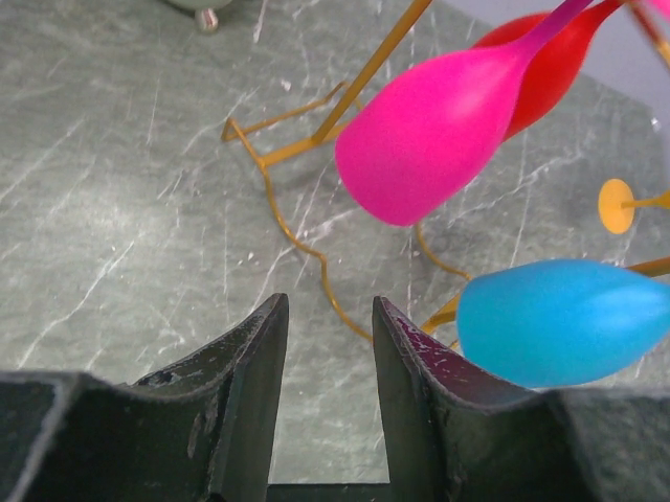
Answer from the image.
Q: How far does the spot at pixel x=468, y=35 lie from the point of view of this shot?
A: 66.8 centimeters
B: 30.8 centimeters
A: A
Q: Tell me: the spot at pixel x=49, y=196 or the spot at pixel x=322, y=160, which is nearer the camera?
A: the spot at pixel x=49, y=196
B: the spot at pixel x=322, y=160
A: A
Q: Can you tell how far the spot at pixel x=273, y=247 is from the camera?
A: 30.1 centimeters
B: 43.1 centimeters
A: B
Q: Which of the spot at pixel x=449, y=66 and the spot at pixel x=206, y=175 is at the greater distance from the camera?
A: the spot at pixel x=449, y=66
B: the spot at pixel x=206, y=175
A: B
Q: How far from the camera would you say the spot at pixel x=639, y=180 is?
A: 76.3 centimeters
B: 126.8 centimeters
C: 210.6 centimeters
A: A
Q: How far do you reckon the spot at pixel x=639, y=180 is from the spot at pixel x=206, y=175?
A: 23.9 centimeters
B: 78.6 centimeters
C: 43.3 centimeters
A: B
